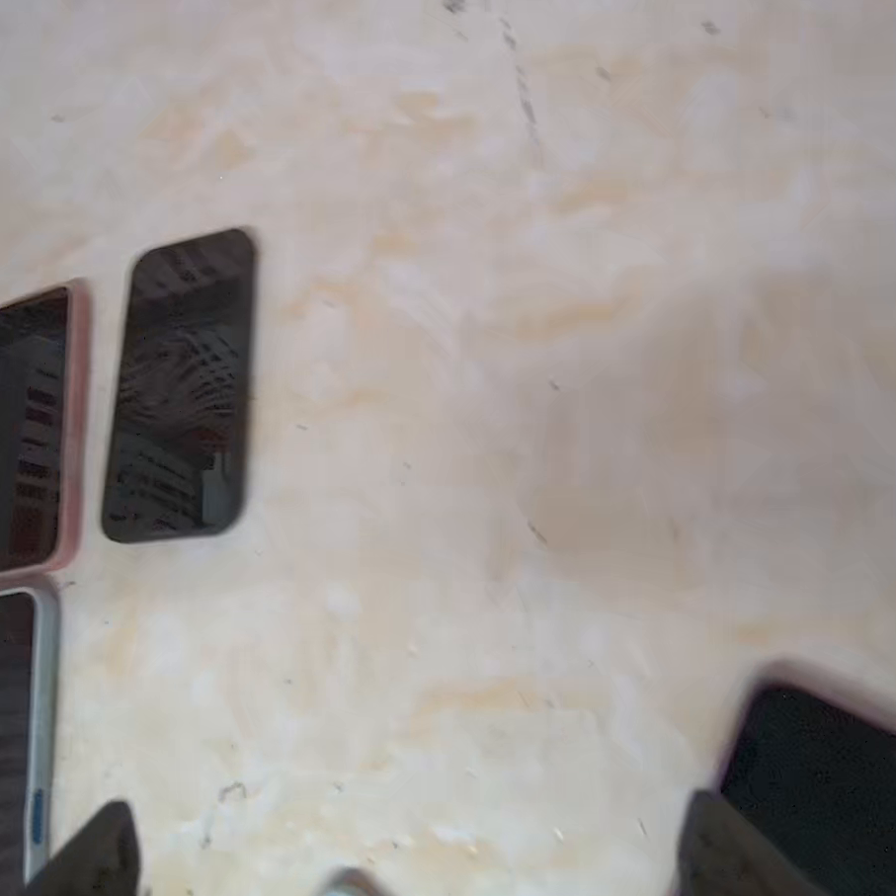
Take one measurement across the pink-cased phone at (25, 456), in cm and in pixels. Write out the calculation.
Actual span ≈ 14.9 cm
Edges: (16, 577), (38, 291)
Span in the image = √((38 − 16)² + (577 − 291)²) = 287 px
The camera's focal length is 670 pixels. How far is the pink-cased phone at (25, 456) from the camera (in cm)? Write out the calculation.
Distance from the camera = focal length × actual span ÷ span in the image = 670 × 14.9 ÷ 287 = 34.8 cm
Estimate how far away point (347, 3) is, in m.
0.364
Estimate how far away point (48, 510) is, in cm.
33.3
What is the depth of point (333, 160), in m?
0.339
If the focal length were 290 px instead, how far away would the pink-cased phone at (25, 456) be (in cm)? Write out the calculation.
Distance from the camera = focal length × actual span ÷ span in the image = 290 × 14.9 ÷ 287 = 15.1 cm
